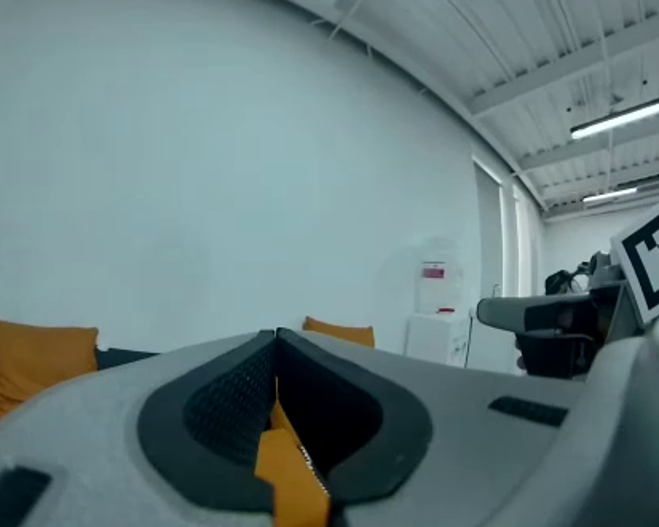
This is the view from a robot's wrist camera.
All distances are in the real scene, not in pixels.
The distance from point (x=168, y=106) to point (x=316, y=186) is 31.8in.
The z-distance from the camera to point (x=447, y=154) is 82.1in.
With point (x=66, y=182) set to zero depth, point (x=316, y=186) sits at 27.1in.
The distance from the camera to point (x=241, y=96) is 36.0in.
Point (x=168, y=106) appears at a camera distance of 28.0in.
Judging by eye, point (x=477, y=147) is 103.8in from the camera.
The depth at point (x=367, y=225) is 55.9in.
